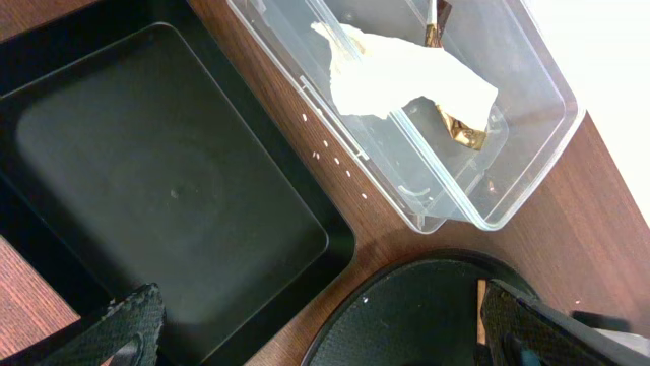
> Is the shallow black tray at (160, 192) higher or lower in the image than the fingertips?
higher
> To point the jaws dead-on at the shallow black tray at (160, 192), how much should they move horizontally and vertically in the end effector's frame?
13.6 cm to the left, 5.4 cm down
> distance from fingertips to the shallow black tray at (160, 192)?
22.3 cm
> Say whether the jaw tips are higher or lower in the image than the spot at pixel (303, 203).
lower
